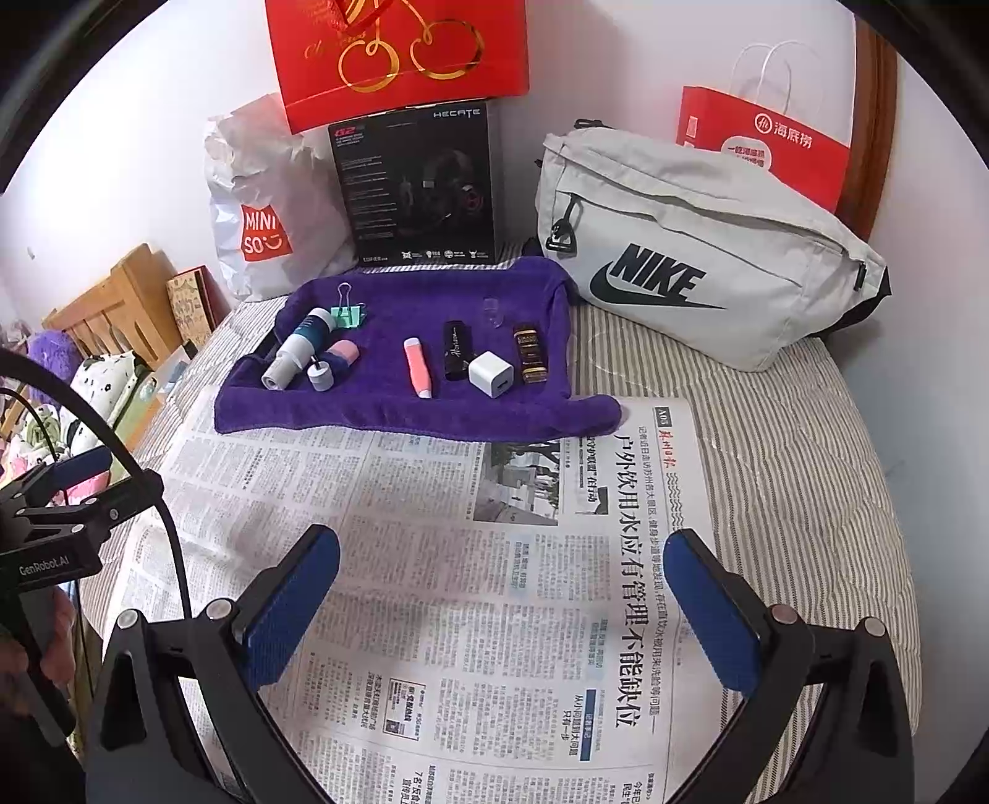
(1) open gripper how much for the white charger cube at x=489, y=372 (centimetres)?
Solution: Around 4.0 cm
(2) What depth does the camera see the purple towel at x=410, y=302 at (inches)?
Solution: Around 17.1 in
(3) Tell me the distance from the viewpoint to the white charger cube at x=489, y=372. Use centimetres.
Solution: Around 31.6 cm
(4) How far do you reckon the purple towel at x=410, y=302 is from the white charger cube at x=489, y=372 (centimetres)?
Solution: Around 18.6 cm
